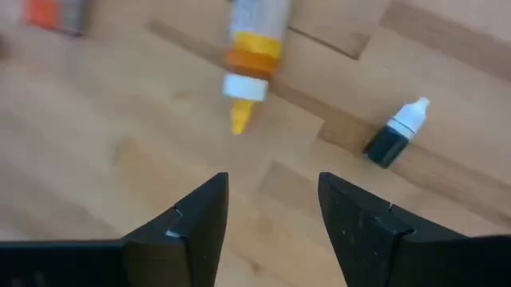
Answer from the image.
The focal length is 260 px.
In an unmirrored copy of the camera image, which side of the bottle @ x=394, y=135 would the white cap @ x=245, y=88 appear on: right or left? -> Left
Would it be wrong to deny that the bottle @ x=394, y=135 is to the left of the white cap @ x=245, y=88, from the camera's perspective? -> No
